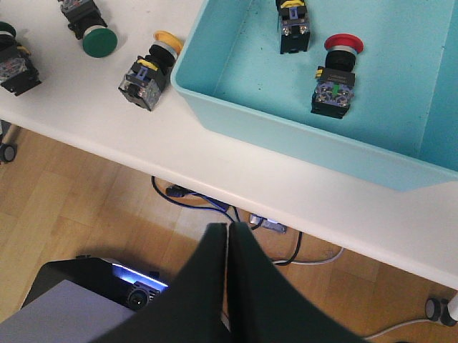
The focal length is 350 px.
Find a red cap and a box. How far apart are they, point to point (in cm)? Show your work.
Red cap: pixel (346, 39), depth ≈ 35.1 cm
Box: pixel (248, 92), depth ≈ 38.2 cm
Difference in the image plane ≈ 10.4 cm
Depth difference = 38.2 - 35.1 = 3.1 cm
Straight-line distance = sqrt(difference in the image plane^2 + depth difference^2) = sqrt(10.4^2 + 3.1^2) = 10.9 cm
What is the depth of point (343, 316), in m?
1.015
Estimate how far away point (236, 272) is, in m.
0.086
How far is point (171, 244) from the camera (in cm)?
108.6
